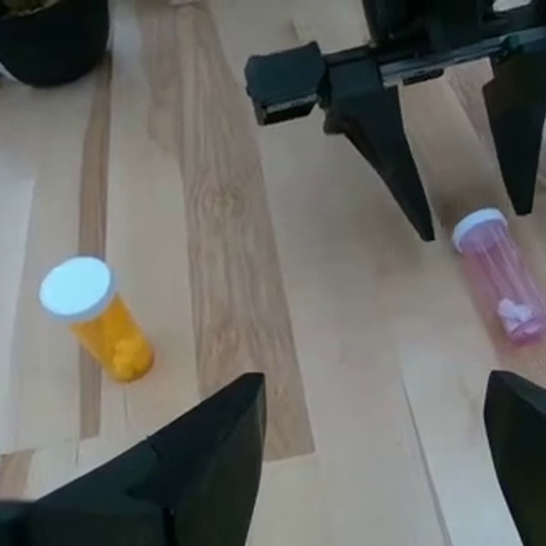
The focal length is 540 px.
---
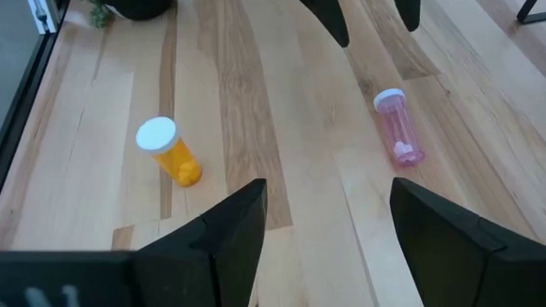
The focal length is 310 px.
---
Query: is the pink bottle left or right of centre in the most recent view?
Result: right
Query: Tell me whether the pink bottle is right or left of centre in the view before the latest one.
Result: right
